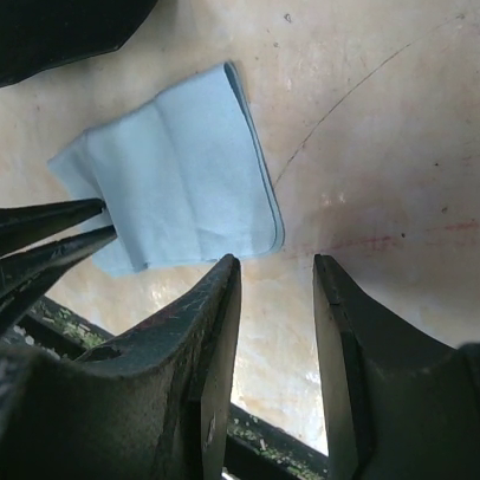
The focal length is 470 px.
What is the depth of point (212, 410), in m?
0.092
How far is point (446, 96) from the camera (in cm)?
11.6
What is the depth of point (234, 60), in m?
0.153
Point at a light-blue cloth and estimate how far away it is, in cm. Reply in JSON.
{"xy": [176, 169], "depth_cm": 18.4}
